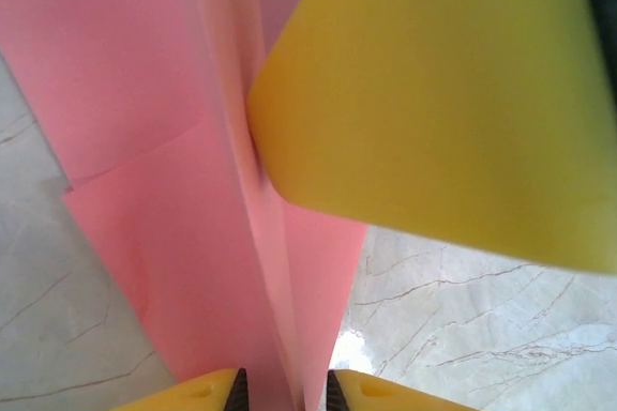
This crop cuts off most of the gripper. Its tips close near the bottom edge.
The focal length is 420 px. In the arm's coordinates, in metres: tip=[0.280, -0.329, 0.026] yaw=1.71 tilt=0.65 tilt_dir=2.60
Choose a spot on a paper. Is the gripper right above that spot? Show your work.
Paper: at (183, 243)
Where the gripper would land: (277, 385)
Offset right in the image: about -0.022 m
Offset up in the image: about 0.033 m
Image right, in the arm's axes = (cos(yaw), sin(yaw)) = (cos(1.71), sin(1.71)) = (-0.139, 0.990)
Image up, in the arm's axes = (-sin(yaw), cos(yaw)) = (-0.990, -0.139)
Move = offset right * image right + offset up * image up = -0.022 * (-0.139, 0.990) + 0.033 * (-0.990, -0.139) = (-0.030, -0.026) m
New position = tip + move = (0.280, -0.329) + (-0.030, -0.026) = (0.250, -0.355) m
Length of the move = sqrt((-0.030)^2 + (-0.026)^2) = 0.040 m
Lined up (within 0.02 m)? 0.040 >= 0.02, so no
